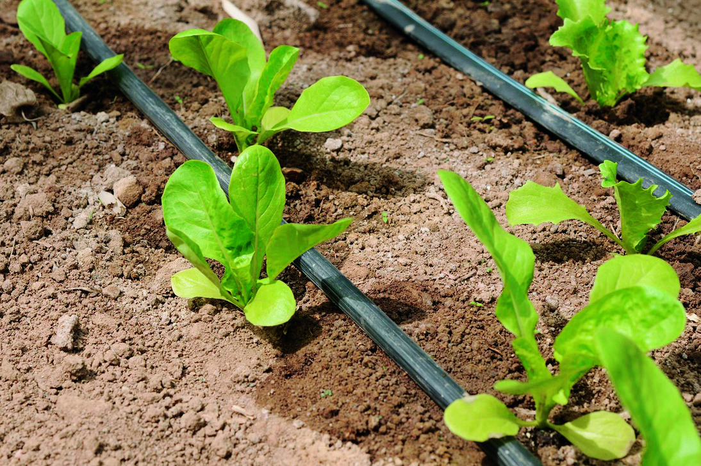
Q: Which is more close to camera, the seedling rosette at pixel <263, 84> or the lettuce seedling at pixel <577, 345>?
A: The lettuce seedling.
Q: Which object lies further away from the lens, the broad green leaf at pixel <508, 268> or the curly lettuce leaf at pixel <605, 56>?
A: The curly lettuce leaf.
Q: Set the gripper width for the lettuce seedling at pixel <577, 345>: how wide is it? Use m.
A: Approximately 0.121 m.
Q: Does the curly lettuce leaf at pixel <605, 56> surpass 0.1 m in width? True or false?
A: False.
